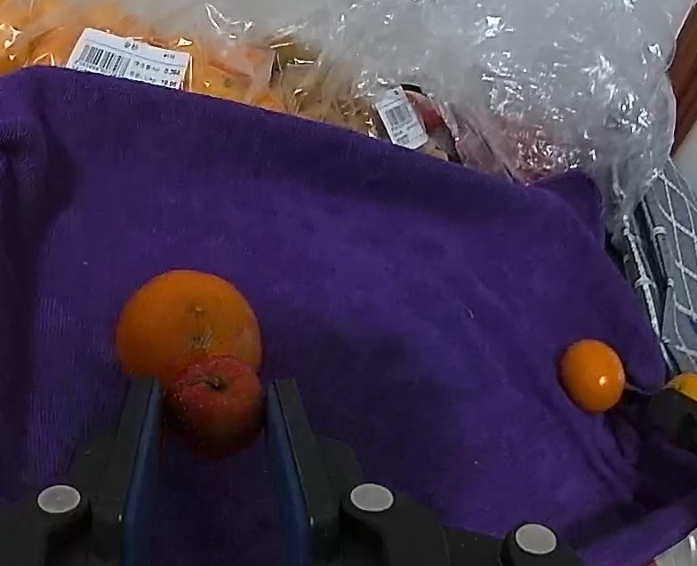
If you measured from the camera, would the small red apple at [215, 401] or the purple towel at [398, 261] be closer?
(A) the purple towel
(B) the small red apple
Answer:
B
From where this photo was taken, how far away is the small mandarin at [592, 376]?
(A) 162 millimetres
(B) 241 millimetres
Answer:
B
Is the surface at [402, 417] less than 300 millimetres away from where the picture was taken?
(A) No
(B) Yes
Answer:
B
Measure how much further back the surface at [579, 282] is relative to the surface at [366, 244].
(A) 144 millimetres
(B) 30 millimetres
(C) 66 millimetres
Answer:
C
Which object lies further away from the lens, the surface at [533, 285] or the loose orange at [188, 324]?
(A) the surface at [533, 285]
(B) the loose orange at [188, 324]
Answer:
A
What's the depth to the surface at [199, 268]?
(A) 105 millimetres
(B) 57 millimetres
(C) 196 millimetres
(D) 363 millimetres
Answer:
C
